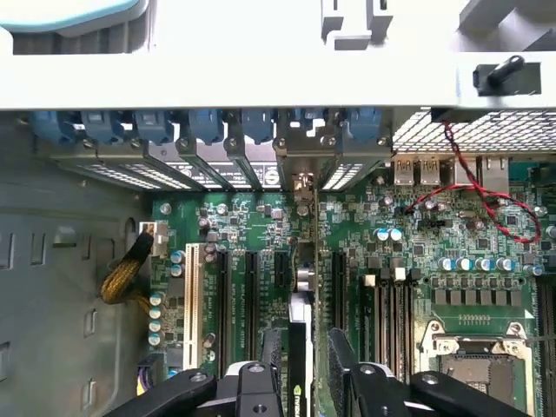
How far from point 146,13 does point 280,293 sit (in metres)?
0.25

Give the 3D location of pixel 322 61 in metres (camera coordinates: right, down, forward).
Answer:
(0.013, -0.044, 0.100)

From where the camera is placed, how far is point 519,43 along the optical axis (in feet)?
0.88

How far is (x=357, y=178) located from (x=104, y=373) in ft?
0.62

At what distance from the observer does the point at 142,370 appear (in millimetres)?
219

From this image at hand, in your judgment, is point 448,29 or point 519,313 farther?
point 448,29

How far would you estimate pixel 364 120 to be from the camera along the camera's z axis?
12.7cm

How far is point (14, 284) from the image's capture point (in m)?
0.14

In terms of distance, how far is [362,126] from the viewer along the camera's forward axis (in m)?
0.13

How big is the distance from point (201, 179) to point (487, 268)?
20.3 cm

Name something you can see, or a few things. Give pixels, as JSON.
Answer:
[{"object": "gpu", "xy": [300, 334]}]

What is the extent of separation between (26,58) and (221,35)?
7.87 inches

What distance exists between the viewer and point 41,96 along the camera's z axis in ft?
0.33

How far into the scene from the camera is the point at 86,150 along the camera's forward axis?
0.470ft

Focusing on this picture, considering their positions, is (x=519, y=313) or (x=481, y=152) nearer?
(x=481, y=152)

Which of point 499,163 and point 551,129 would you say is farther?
point 499,163

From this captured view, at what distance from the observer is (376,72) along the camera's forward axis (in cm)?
9.9

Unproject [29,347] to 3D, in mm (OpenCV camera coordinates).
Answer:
(-105, 58, 143)
